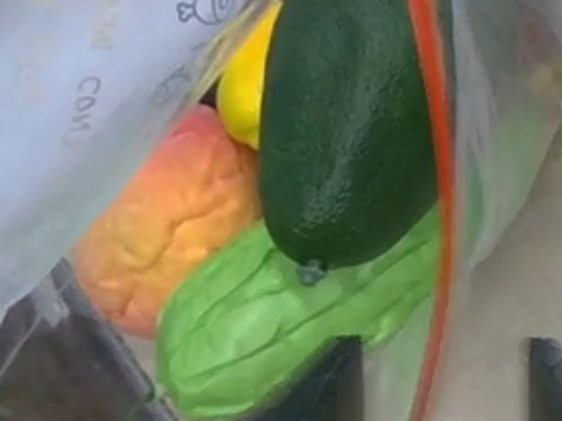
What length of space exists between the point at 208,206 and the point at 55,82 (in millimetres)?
74

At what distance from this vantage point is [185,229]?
0.237m

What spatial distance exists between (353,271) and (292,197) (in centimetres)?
3.4

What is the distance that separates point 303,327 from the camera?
8.63 inches

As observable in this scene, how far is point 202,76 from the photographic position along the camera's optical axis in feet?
0.612

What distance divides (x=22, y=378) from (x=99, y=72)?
248mm

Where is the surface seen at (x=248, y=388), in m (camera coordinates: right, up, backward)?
(-0.006, -0.041, -0.222)

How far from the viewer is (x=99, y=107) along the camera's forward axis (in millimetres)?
175

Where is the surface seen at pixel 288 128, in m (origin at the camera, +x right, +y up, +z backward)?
(0.002, 0.017, -0.196)

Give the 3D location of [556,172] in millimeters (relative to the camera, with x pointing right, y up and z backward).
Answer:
(95, 13, -305)

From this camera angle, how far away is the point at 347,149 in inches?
7.43

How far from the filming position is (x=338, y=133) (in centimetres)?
18.9

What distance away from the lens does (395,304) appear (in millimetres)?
231

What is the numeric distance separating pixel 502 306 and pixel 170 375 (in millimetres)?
130

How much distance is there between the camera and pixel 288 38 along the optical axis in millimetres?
200

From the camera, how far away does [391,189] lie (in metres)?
0.194

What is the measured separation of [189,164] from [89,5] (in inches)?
3.08
